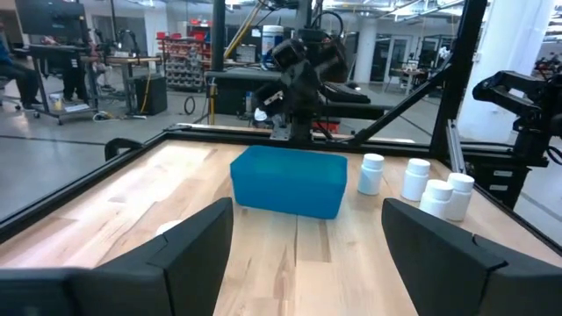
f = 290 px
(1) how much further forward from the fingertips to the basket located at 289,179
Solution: Roughly 315mm ahead of the tips.
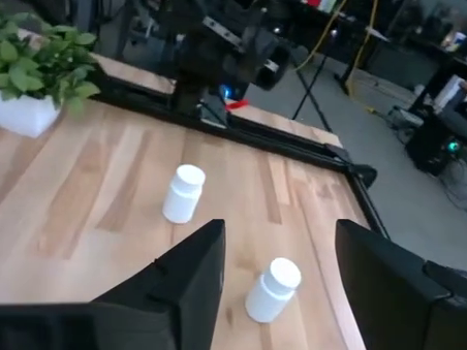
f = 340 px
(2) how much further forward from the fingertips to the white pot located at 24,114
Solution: Roughly 327mm ahead of the tips.
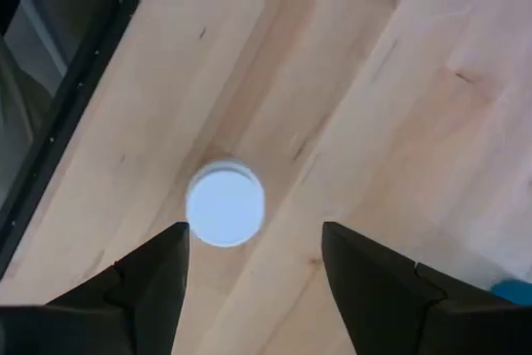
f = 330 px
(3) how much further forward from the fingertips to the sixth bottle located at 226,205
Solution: Roughly 39mm ahead of the tips.
